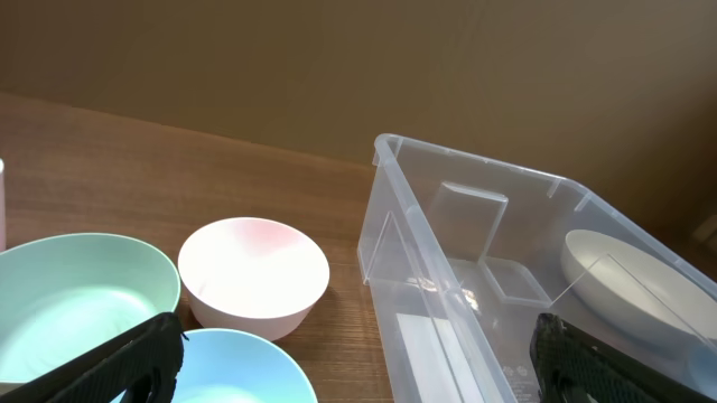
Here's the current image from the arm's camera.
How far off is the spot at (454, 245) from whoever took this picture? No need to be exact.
0.46 metres.
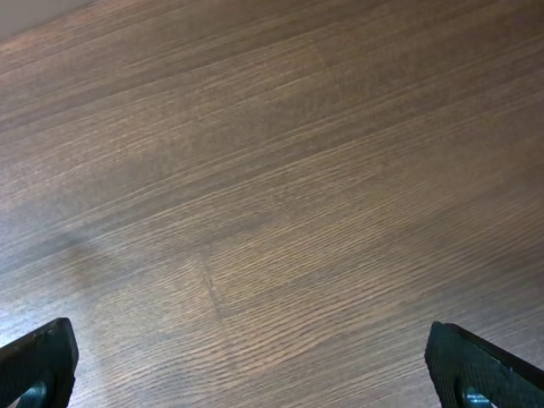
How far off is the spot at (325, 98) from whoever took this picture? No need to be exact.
0.34 metres.
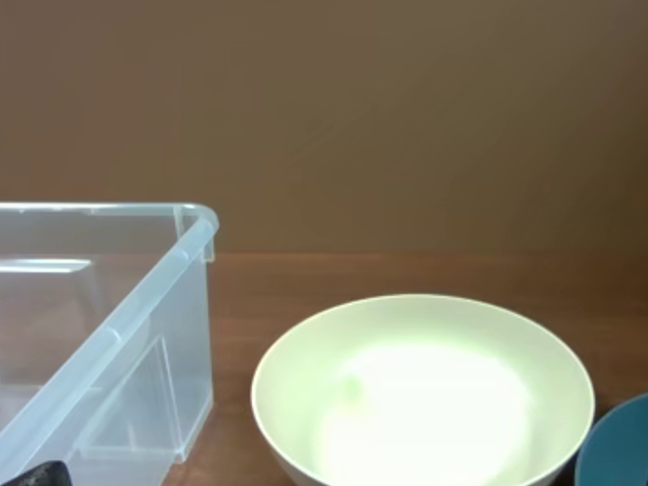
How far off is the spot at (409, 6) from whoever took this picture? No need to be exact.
0.53 metres.
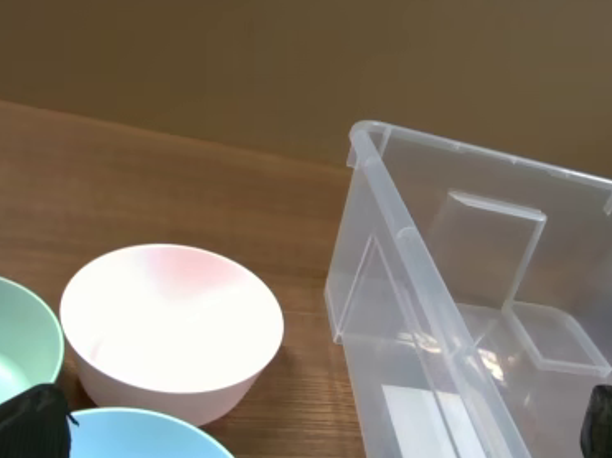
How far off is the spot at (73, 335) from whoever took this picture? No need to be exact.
0.28 metres.
